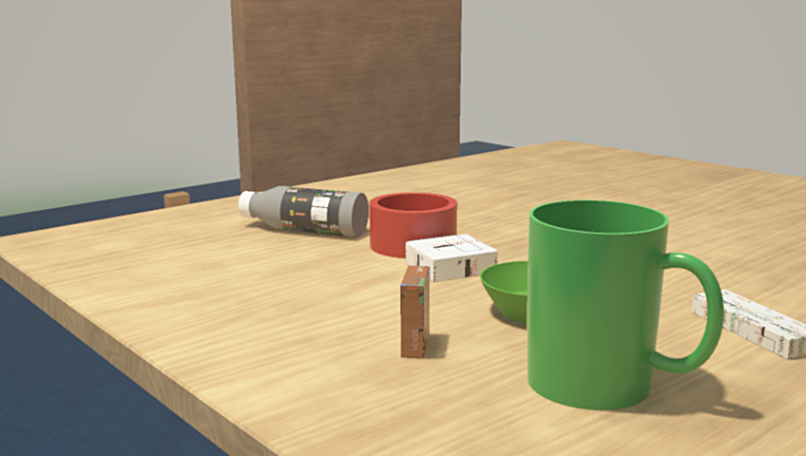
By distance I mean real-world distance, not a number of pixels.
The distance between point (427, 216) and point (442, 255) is 67 mm.
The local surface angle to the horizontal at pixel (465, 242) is 0°.
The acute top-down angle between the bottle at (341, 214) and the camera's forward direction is 70°.
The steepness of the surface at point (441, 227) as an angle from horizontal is 90°.
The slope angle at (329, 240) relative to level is 0°.
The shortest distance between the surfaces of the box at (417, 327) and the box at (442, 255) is 127 mm.
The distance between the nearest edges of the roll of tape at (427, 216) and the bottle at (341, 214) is 20 mm.
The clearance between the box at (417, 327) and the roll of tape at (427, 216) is 199 mm.
